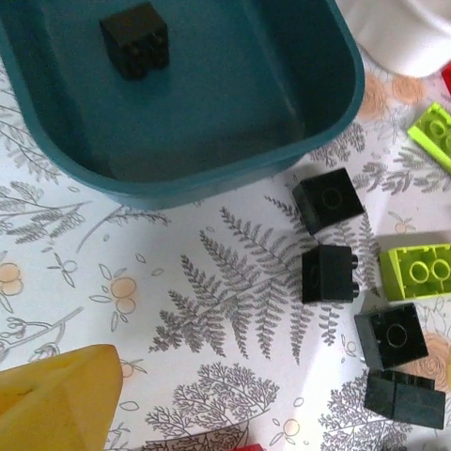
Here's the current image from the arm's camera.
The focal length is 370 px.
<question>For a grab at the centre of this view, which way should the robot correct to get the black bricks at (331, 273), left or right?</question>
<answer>right</answer>
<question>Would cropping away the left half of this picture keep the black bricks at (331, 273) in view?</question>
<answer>yes</answer>
